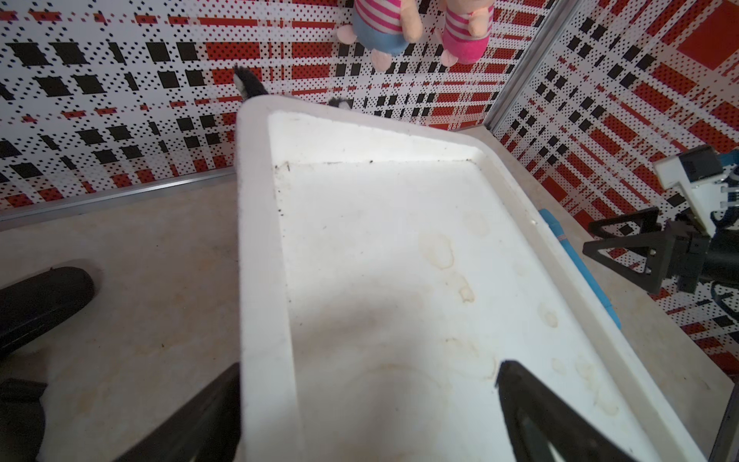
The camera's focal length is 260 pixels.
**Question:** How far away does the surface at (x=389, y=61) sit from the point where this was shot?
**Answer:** Estimated at 358 millimeters.

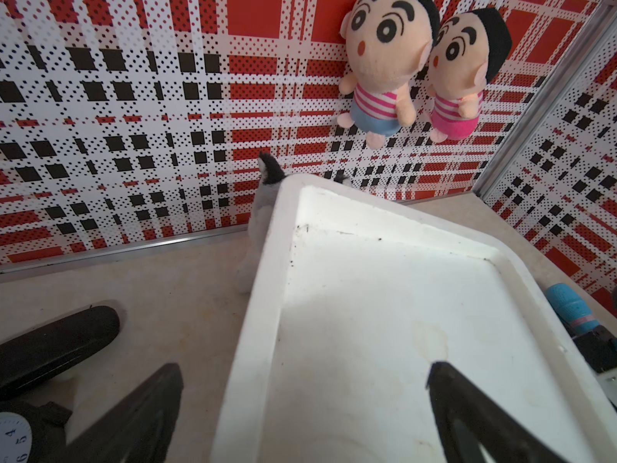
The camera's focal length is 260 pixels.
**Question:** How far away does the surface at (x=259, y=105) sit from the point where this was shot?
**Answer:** Estimated at 394 millimeters.

